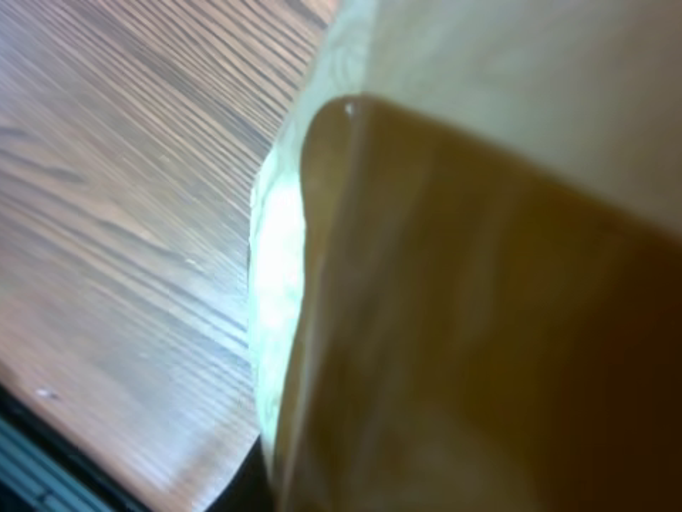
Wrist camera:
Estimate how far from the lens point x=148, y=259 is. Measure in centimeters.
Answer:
27.8 centimeters.
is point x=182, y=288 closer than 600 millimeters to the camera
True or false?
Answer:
True.
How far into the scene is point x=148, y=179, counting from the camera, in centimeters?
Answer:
26.0 centimeters.
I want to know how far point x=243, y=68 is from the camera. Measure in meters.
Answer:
0.223 meters.
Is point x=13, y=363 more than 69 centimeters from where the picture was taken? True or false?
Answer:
False.
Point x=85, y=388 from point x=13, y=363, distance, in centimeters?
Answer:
6.9 centimeters.
